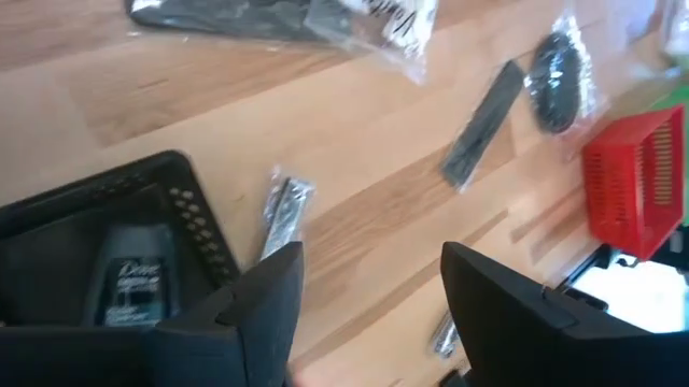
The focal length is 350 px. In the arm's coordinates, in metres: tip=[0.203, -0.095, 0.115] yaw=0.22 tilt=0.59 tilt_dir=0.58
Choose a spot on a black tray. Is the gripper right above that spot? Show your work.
Black tray: pixel (52, 261)
Where the gripper would land: (254, 201)
Gap right in the image ~ -0.100 m
Gap up in the image ~ -0.022 m
Image right, in the arm's axes = (cos(yaw), sin(yaw)) = (cos(0.22), sin(0.22)) = (0.976, 0.218)
Image up, in the arm's axes = (-sin(yaw), cos(yaw)) = (-0.218, 0.976)
Move = gap right * image right + gap up * image up = -0.100 * (0.976, 0.218) + (-0.022) * (-0.218, 0.976) = (-0.093, -0.043) m
Goal = tip + move = (0.203, -0.095) + (-0.093, -0.043) = (0.110, -0.138) m
Distance to move = sqrt((-0.093)**2 + (-0.043)**2) = 0.102 m
Lined up (within 0.02 m)? 0.102 >= 0.02, so no
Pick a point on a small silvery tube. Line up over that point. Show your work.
Small silvery tube: pixel (285, 210)
Where the gripper would land: (254, 201)
Gap right in the image ~ 0.019 m
Gap up in the image ~ -0.007 m
Image right, in the arm's axes = (cos(yaw), sin(yaw)) = (cos(0.22), sin(0.22)) = (0.976, 0.218)
Image up, in the arm's axes = (-sin(yaw), cos(yaw)) = (-0.218, 0.976)
Move = gap right * image right + gap up * image up = 0.019 * (0.976, 0.218) + (-0.007) * (-0.218, 0.976) = (0.020, -0.003) m
Goal = tip + move = (0.203, -0.095) + (0.020, -0.003) = (0.223, -0.098) m
Distance to move = sqrt(0.020**2 + (-0.003)**2) = 0.02022 m
Lined up before the move (within 0.02 m)? 0.02022 >= 0.02, so no
